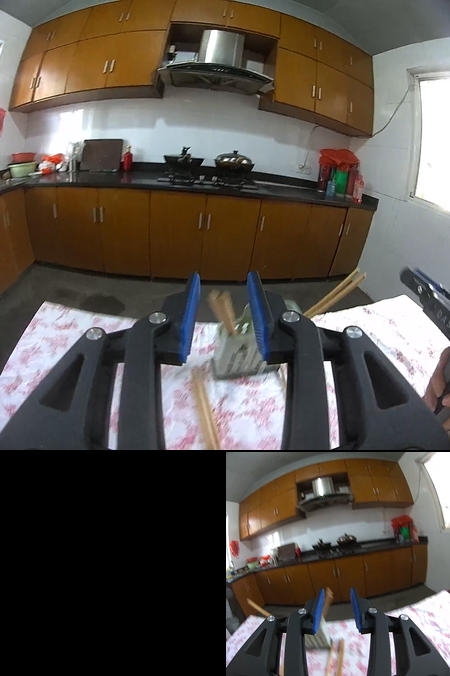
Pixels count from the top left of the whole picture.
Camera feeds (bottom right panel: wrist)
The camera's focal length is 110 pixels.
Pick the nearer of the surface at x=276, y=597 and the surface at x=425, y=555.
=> surface at x=425, y=555
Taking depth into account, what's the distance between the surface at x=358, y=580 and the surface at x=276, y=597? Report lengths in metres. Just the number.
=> 1.44
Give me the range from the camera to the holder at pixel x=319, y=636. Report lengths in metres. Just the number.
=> 0.26
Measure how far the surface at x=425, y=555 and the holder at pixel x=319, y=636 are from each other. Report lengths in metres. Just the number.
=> 1.86
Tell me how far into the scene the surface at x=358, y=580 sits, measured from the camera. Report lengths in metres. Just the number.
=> 1.45
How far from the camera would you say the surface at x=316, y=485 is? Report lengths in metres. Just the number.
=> 1.38
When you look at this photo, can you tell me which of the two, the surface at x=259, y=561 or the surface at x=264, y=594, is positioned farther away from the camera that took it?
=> surface at x=259, y=561
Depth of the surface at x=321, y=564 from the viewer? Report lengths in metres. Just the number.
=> 1.42
